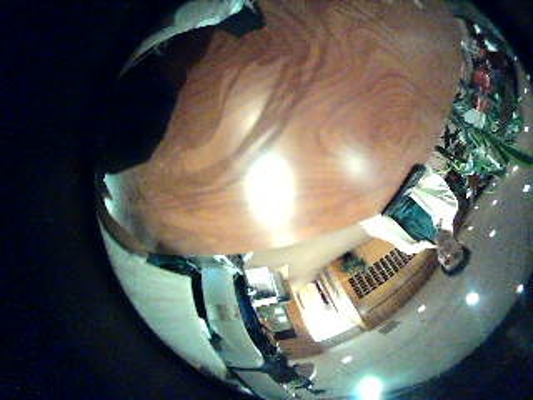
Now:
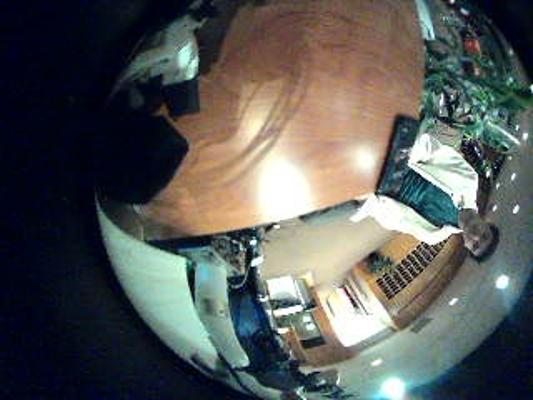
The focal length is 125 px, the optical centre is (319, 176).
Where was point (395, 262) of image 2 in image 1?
[368, 264]
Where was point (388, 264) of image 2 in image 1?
[362, 265]
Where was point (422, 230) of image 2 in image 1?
[401, 242]
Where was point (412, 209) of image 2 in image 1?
[398, 224]
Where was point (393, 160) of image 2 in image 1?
[402, 195]
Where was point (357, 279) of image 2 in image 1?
[330, 276]
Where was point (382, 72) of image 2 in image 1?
[420, 136]
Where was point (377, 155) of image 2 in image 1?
[392, 192]
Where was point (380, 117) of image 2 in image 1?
[405, 168]
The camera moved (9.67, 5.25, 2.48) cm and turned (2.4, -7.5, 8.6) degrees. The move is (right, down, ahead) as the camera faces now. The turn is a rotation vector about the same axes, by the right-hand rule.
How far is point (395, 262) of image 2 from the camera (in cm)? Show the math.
In image 1: (368, 264)
Lens distortion: too large to triangulate
Estimated depth ≈ 324.3 cm
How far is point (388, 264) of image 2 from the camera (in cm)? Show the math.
In image 1: (362, 265)
Lens distortion: too large to triangulate
Estimated depth ≈ 318.9 cm
